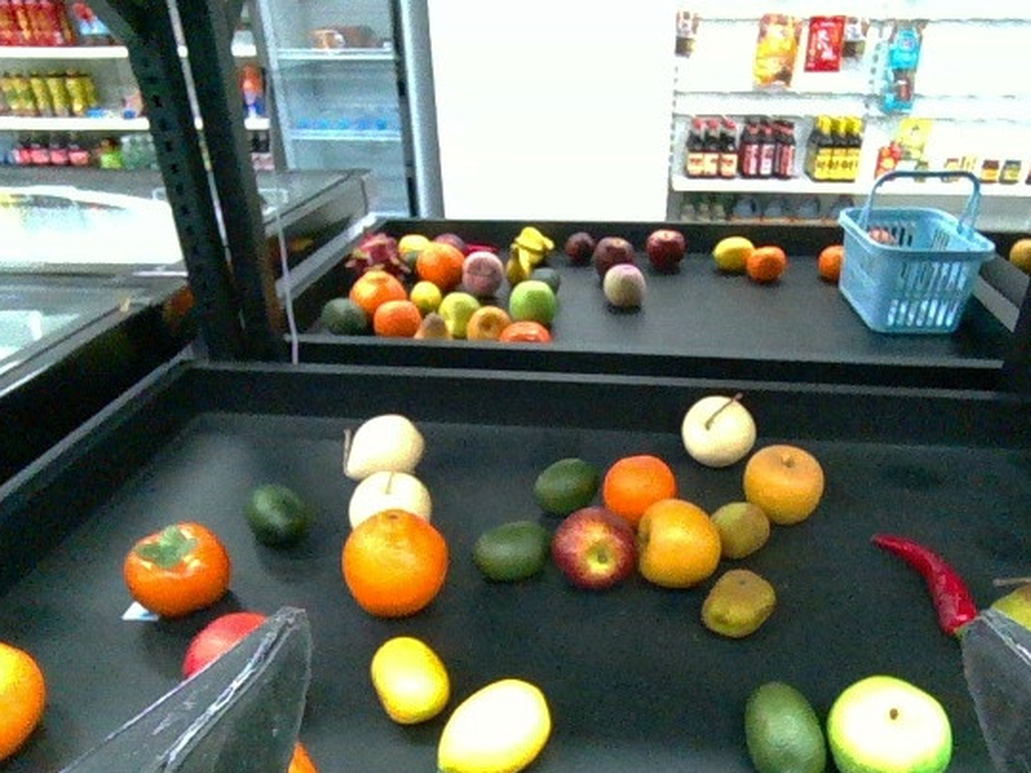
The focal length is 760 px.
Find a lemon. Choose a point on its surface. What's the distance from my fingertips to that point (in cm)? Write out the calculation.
Where the fingertips would meet: pixel (628, 638), depth ≈ 10.0 cm
Lemon: pixel (493, 731), depth ≈ 55.2 cm
Ahead = object depth − fingertip depth = 55.2 − 10.0 = 45.2 cm
Right of the fingertips ≈ -6.3 cm
Down from the fingertips ≈ 17.0 cm
Distance = √(ahead² + right² + down²) = √(45.2² + (-6.3)² + 17.0²) = 48.7 cm
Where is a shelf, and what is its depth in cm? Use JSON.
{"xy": [629, 670], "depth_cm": 67.4}
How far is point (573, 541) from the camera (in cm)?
75.2
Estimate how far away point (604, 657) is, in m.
0.687
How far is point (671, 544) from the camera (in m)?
0.748
